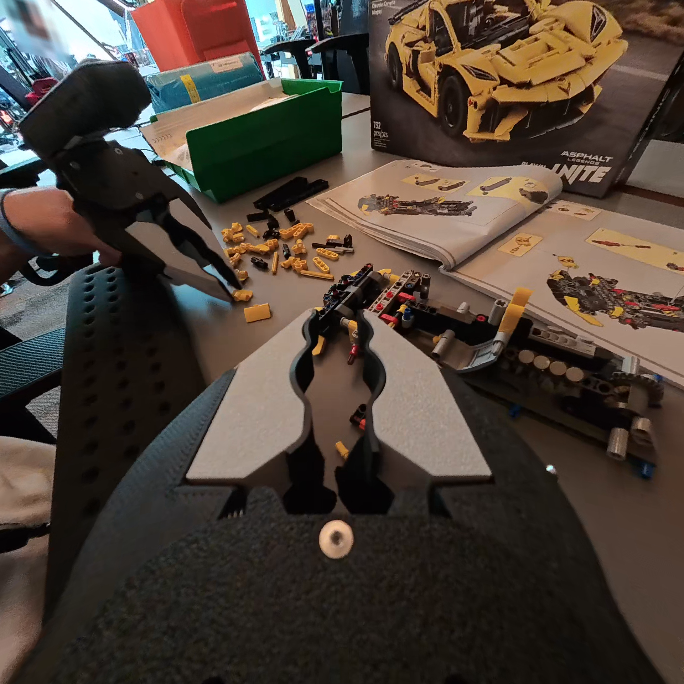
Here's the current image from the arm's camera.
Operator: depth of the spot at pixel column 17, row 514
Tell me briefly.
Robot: I'd say 177 mm.
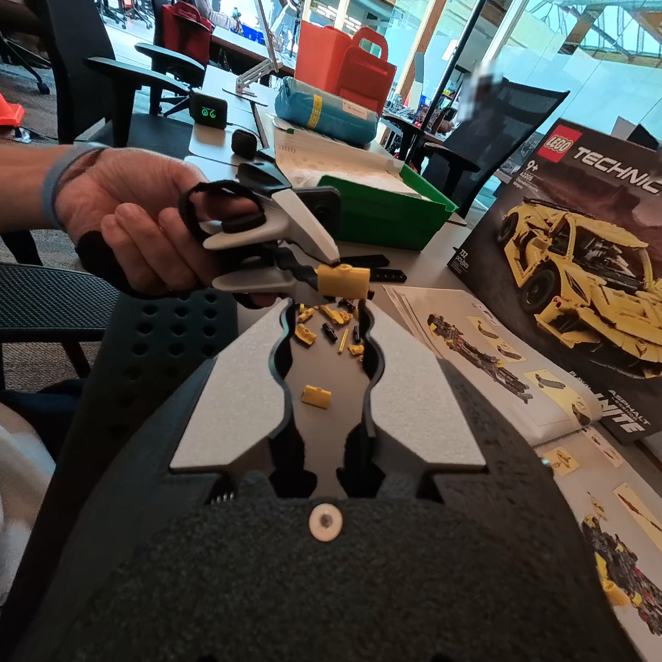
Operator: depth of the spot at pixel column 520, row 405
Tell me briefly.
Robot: I'd say 320 mm.
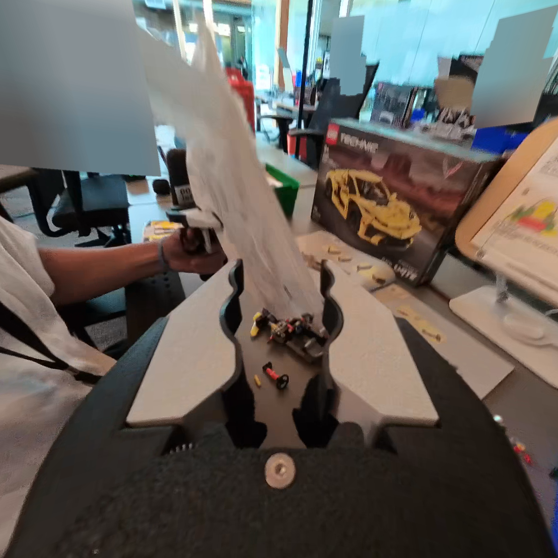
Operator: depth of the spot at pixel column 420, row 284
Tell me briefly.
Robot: I'd say 591 mm.
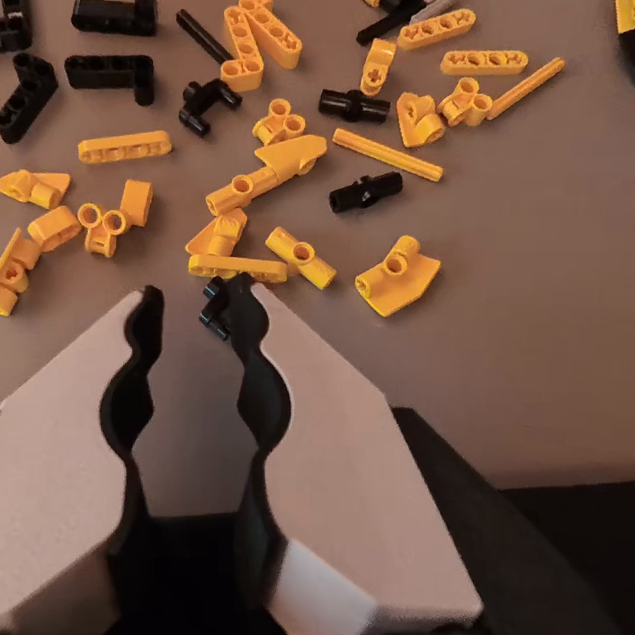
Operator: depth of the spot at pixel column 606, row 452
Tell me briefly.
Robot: I'd say 185 mm.
